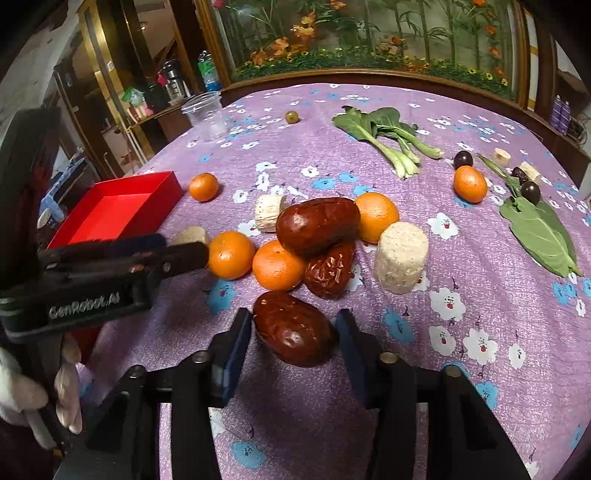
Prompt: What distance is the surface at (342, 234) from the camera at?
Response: Maybe 12.2 centimetres.

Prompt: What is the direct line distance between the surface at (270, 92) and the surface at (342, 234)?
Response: It's about 61.5 centimetres.

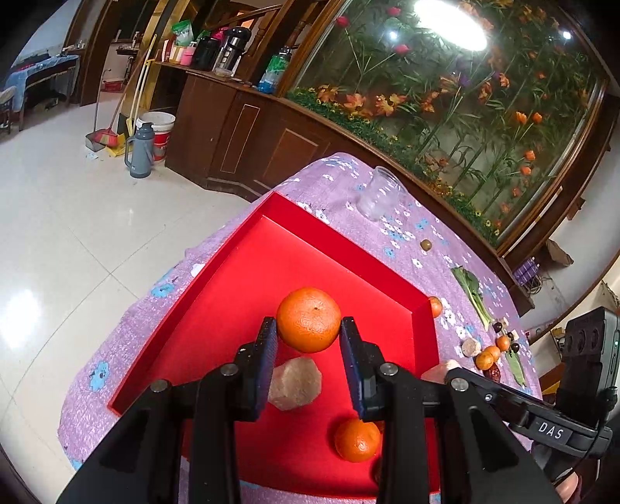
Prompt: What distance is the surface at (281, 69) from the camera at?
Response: Maybe 103.1 centimetres.

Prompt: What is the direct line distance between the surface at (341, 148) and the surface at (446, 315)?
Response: It's about 117.6 centimetres.

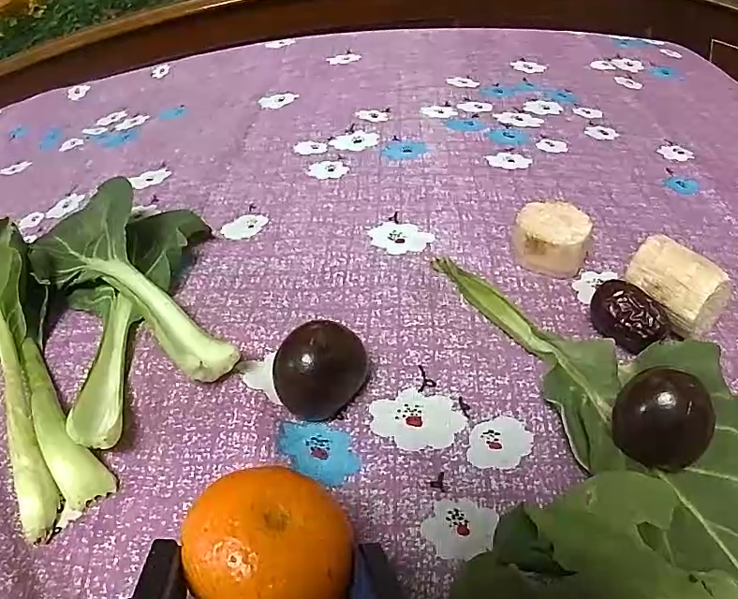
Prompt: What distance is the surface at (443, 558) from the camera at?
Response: Maybe 12.5 centimetres.

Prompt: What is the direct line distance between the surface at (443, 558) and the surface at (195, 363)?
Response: It's about 9.5 centimetres.

